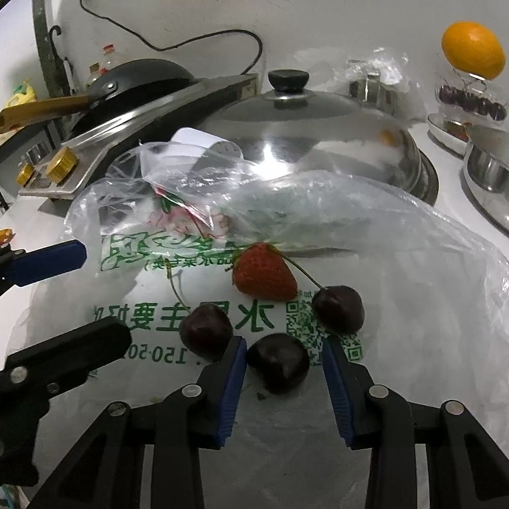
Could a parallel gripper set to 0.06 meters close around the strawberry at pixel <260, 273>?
yes
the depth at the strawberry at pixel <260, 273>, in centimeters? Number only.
14.0
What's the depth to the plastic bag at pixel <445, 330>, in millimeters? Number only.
100
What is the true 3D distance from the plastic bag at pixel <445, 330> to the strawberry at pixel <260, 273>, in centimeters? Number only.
9.9
